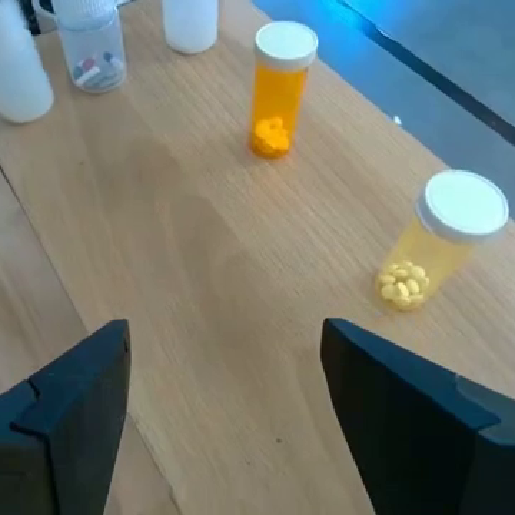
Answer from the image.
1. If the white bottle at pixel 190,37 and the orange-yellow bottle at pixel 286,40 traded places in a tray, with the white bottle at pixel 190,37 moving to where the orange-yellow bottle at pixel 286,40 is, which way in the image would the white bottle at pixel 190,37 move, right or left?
Right.
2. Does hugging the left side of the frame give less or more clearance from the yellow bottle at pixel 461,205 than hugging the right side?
More.
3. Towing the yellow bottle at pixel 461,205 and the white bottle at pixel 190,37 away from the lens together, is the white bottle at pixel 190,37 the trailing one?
No.
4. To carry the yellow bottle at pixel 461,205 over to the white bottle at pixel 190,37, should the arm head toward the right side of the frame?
No.
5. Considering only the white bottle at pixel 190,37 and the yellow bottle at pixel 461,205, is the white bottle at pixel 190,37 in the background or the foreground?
The background.
